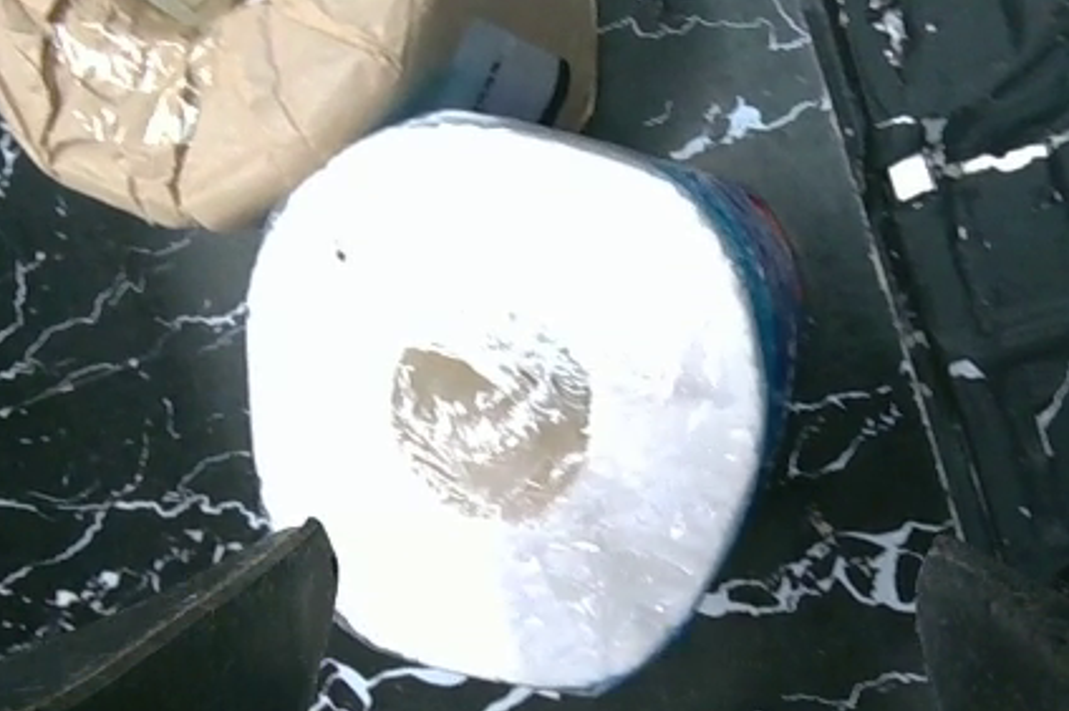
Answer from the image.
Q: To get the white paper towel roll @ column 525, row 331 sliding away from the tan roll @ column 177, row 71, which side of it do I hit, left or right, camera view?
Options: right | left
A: left
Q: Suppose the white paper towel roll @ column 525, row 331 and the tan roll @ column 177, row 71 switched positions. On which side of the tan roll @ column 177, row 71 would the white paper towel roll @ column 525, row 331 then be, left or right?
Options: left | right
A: left
